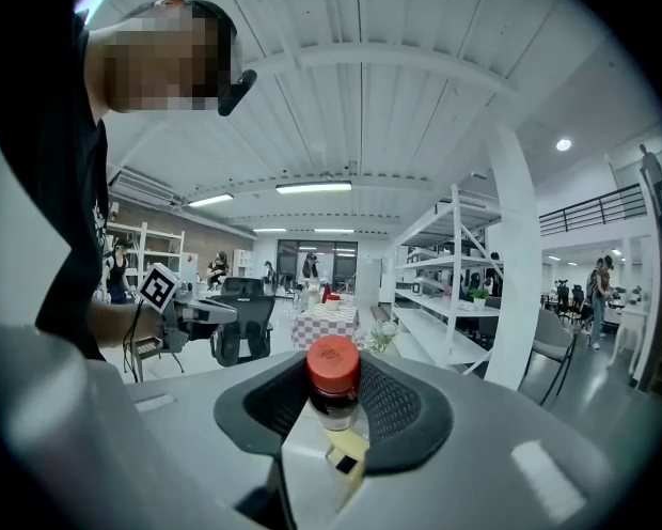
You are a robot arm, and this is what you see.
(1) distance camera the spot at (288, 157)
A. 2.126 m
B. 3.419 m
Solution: A
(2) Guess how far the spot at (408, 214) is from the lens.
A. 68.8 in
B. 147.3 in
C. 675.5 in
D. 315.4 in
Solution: B
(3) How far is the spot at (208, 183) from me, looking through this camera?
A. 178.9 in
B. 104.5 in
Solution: B
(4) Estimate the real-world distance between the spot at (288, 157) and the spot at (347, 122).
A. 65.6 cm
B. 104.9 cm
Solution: B
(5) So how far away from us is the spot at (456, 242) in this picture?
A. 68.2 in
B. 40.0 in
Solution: B
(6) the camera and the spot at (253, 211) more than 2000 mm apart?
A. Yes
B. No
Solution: A
